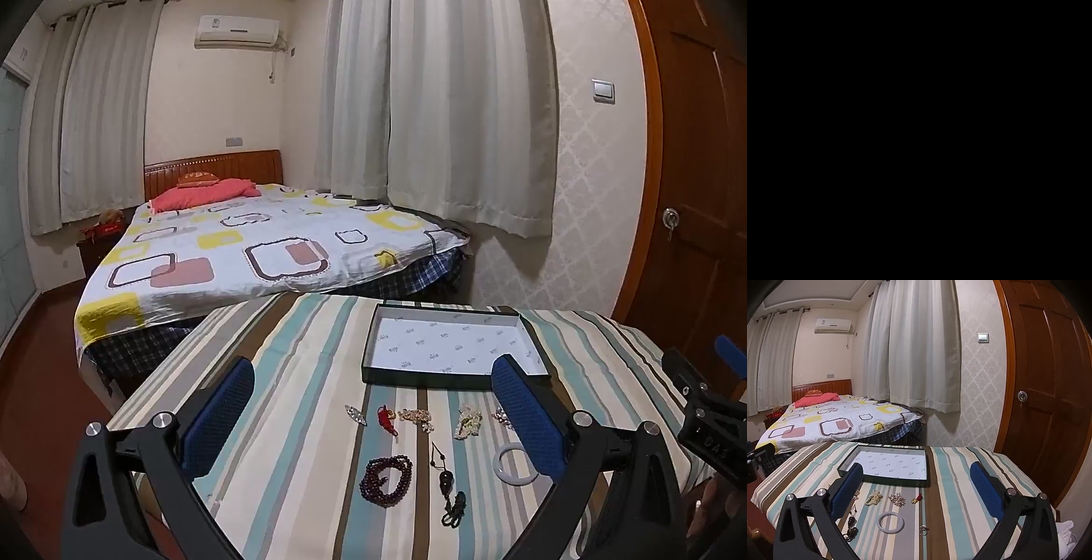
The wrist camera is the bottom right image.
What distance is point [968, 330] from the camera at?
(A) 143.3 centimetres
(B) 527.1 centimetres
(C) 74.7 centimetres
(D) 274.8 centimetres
(C) 74.7 centimetres
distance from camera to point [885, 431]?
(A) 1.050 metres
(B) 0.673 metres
(A) 1.050 metres
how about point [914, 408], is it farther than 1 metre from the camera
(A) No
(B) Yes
(B) Yes
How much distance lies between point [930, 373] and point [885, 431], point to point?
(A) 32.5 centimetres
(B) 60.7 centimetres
(B) 60.7 centimetres
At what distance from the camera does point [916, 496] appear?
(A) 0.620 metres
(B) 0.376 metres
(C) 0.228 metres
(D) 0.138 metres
(B) 0.376 metres
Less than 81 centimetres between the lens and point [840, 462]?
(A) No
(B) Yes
(B) Yes
